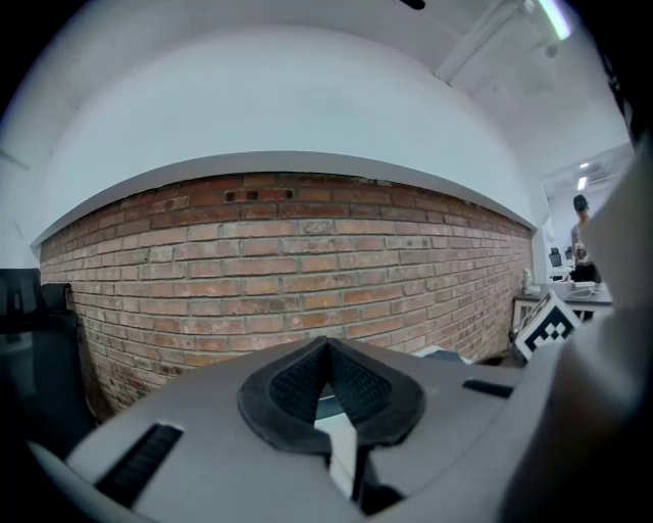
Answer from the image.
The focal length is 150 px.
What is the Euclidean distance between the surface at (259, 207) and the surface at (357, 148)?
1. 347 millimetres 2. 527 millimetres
1. 347 millimetres
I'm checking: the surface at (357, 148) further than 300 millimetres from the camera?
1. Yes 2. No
1. Yes
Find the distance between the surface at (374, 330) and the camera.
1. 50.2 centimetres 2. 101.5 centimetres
1. 50.2 centimetres
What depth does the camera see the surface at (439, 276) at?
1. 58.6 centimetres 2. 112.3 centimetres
1. 58.6 centimetres
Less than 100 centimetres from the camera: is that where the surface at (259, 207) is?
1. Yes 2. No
1. Yes
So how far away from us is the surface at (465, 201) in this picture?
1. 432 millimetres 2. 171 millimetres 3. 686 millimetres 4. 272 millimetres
3. 686 millimetres
